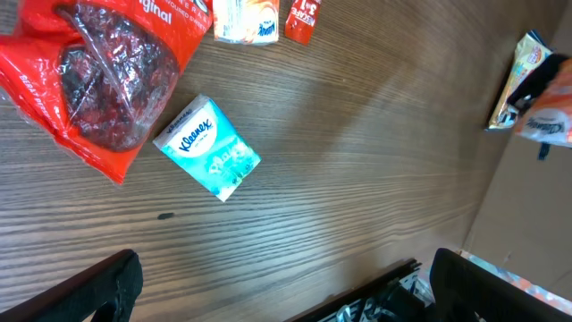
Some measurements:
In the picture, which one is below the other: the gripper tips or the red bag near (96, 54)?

the gripper tips

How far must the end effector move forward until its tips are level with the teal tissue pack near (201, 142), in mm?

125

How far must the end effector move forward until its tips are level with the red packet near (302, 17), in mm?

219

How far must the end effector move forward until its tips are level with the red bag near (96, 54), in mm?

75

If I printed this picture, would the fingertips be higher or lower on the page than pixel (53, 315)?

higher

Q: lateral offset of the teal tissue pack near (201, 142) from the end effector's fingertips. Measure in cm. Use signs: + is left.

+6.1

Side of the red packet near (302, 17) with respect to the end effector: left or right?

right

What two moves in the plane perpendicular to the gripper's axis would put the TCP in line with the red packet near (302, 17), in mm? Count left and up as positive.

-15, +75

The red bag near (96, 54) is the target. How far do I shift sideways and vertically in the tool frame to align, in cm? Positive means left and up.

+9.0, +5.8

